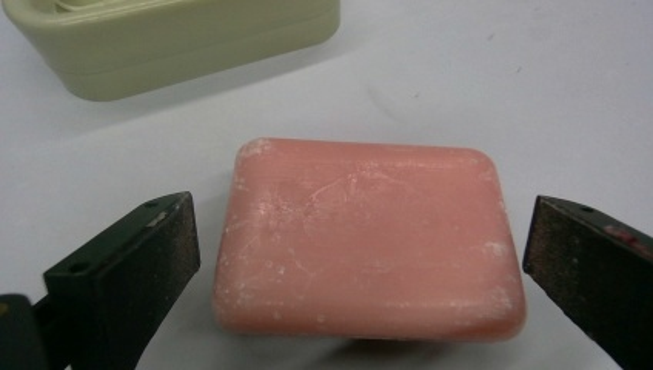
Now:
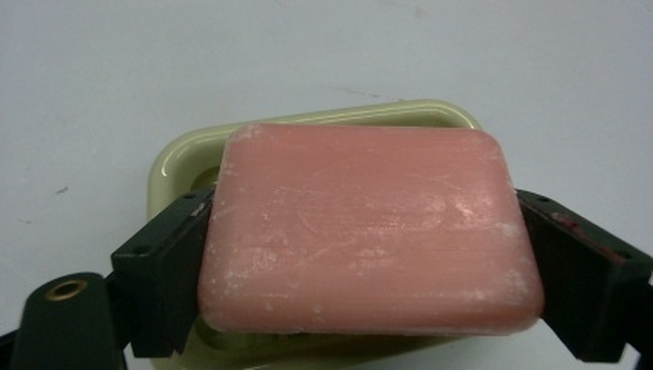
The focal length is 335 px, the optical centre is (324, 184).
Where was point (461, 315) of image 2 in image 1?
moved
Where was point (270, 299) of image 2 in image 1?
moved
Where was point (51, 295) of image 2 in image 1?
on the gripper
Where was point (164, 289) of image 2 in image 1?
on the gripper
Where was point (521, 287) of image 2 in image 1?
moved
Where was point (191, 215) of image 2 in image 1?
on the gripper
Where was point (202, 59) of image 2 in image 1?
out of view
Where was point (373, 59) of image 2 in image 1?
out of view
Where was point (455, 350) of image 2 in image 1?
[302, 55]
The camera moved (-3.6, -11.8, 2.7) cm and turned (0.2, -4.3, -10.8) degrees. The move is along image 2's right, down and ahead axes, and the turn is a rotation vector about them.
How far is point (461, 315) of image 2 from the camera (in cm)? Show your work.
Match in image 1: it moved, so can't triangulate
Depth by eye ≈ 6.6 cm
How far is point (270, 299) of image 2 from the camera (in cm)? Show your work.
Match in image 1: it moved, so can't triangulate
Depth by eye ≈ 6.6 cm
